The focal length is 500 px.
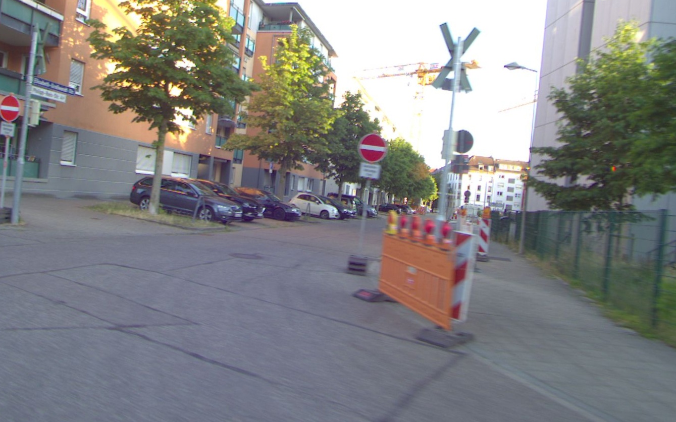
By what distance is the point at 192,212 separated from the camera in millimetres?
18006

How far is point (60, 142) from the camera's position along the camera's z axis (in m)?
18.6

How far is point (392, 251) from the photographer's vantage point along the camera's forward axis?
25.8 feet

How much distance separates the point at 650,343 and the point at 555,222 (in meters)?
8.85

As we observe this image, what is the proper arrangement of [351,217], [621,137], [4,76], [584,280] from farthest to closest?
[351,217]
[621,137]
[4,76]
[584,280]

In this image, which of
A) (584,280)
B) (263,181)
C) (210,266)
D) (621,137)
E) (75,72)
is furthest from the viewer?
(263,181)

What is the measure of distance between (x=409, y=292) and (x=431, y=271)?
70 centimetres

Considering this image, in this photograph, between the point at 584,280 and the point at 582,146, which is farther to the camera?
the point at 582,146

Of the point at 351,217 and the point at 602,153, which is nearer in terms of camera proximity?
the point at 602,153

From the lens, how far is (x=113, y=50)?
14.5 meters

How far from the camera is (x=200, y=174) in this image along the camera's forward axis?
3095 centimetres

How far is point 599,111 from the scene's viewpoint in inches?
781

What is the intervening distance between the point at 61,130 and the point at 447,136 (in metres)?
15.9

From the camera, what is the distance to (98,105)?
2038cm

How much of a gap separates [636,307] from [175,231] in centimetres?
1138

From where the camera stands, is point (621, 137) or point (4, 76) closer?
point (4, 76)

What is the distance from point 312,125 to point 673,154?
54.1ft

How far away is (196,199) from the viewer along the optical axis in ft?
59.1

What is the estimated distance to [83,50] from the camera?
62.8 feet

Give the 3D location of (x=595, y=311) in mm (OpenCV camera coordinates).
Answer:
(4272, 1612, 8892)

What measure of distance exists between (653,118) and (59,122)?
19438 millimetres

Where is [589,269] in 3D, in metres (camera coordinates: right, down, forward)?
(5.28, 1.17, 11.20)

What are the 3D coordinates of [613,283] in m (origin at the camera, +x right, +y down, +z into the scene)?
(4.88, 1.23, 9.51)
